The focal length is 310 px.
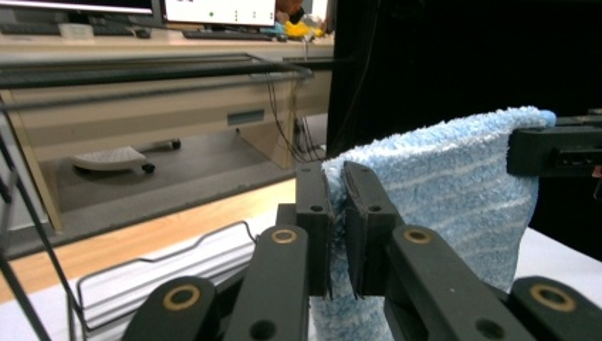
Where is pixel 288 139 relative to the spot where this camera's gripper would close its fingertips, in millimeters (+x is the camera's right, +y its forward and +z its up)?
(-84, 1721, 191)

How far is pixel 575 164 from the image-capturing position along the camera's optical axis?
0.486 feet

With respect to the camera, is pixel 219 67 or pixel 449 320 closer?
pixel 449 320

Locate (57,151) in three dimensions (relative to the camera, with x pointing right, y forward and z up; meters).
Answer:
(-0.944, 1.183, 0.076)

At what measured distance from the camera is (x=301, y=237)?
0.071 m

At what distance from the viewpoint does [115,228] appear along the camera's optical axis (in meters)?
1.334

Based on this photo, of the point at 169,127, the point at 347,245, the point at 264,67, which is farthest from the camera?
the point at 169,127

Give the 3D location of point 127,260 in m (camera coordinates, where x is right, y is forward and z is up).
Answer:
(-0.242, 0.425, -0.125)

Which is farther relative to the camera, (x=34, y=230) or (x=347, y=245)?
(x=34, y=230)

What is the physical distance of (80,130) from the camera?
120.0 centimetres

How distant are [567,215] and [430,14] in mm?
953

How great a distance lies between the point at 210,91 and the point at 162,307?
1.509 m

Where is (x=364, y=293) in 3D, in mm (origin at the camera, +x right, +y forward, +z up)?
(17, 83, -33)

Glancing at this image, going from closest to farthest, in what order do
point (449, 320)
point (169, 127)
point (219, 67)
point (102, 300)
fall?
point (449, 320) → point (102, 300) → point (219, 67) → point (169, 127)

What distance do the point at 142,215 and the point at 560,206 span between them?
5.507 feet

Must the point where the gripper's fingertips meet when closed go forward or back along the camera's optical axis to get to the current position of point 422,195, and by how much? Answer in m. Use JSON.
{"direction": "forward", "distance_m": 0.019}

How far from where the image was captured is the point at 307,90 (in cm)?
175.0

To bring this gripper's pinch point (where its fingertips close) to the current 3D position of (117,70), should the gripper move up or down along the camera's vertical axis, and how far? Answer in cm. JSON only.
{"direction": "up", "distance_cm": 30.6}

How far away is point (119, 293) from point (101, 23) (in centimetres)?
153.1

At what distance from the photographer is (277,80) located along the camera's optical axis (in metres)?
1.625

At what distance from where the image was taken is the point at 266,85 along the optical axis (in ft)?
5.308

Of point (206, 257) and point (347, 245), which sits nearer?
point (347, 245)

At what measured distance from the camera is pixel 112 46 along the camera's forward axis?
1.115 meters

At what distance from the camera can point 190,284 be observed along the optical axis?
2.38 inches

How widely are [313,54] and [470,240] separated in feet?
5.383

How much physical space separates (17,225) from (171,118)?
704 mm

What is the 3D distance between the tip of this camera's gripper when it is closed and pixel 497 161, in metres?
0.094
